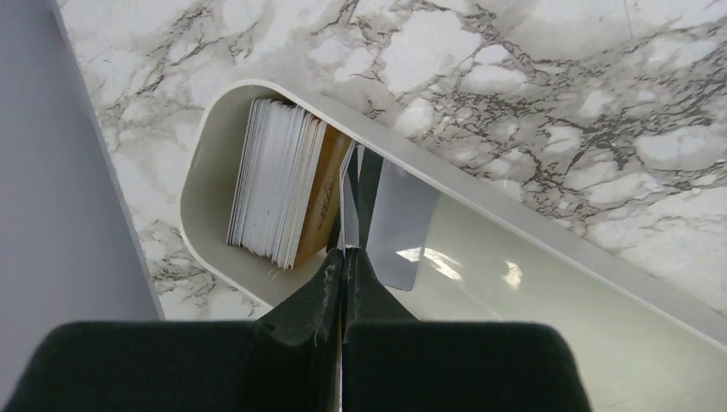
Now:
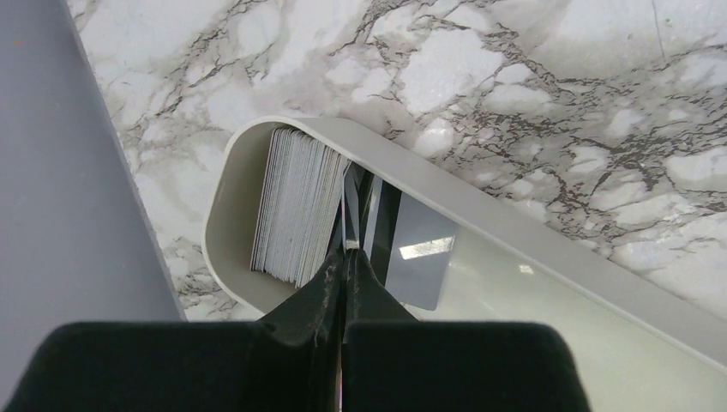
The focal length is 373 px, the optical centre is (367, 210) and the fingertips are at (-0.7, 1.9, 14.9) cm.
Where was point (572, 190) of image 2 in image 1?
[547, 169]
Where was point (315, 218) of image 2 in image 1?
[293, 188]
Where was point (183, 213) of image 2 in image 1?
[161, 194]
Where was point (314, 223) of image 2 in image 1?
[292, 193]
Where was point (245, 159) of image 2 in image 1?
[224, 128]
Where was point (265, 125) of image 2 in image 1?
[243, 91]
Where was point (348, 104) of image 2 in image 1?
[330, 83]
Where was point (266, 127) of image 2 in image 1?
[245, 94]
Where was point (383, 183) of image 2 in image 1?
[364, 158]
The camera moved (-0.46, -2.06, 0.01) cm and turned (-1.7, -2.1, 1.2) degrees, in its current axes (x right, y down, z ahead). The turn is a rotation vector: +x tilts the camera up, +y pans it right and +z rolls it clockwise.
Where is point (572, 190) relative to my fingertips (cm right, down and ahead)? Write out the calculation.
In image 1: (547, 169)
Lens distortion: small
Corrected for the turn = (547, 169) rotated by (1.7, 2.1, -1.2) degrees = (564, 153)
Parallax in y = 153 − 190 = -37 px
Pixels from centre = 153 − 210 = -57 px
Depth = (focal length × move down − pixels from centre × move ahead) / parallax = (373 × (-2.06) − (-57) × 0.01) / (-37) = (-768.38 − (-0.57)) / (-37) = -767.81 / (-37) = 20.8 cm
Right of the camera = (x − centre x) × depth / focal length = (572 − 367) × 20.8 / 373 = 11.4 cm
Down from the camera = (y − centre y) × depth / focal length = (190 − 210) × 20.8 / 373 = -1.1 cm
From the fingertips = (right, down, depth) − fingertips = (11.4, -1.1, 20.8) − (-0.7, 1.9, 14.9) = (12.1, -3.0, 5.9) cm
Would the fingertips close on that exact spot? no
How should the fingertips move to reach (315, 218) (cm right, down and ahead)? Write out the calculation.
In image 1: (293, 188)
Lens distortion: small
Corrected for the turn = (293, 188) rotated by (1.7, 2.1, -1.2) degrees = (306, 178)
Parallax in y = 178 − 218 = -40 px
Pixels from centre = 178 − 210 = -32 px
Depth = (focal length × move down − pixels from centre × move ahead) / parallax = (373 × (-2.06) − (-32) × 0.01) / (-40) = (-768.38 − (-0.32)) / (-40) = -768.06 / (-40) = 19.2 cm
Right of the camera = (x − centre x) × depth / focal length = (315 − 367) × 19.2 / 373 = -2.7 cm
Down from the camera = (y − centre y) × depth / focal length = (218 − 210) × 19.2 / 373 = 0.4 cm
From the fingertips = (right, down, depth) − fingertips = (-2.7, 0.4, 19.2) − (-0.7, 1.9, 14.9) = (-2.0, -1.5, 4.3) cm
Would the fingertips close on that exact spot? no
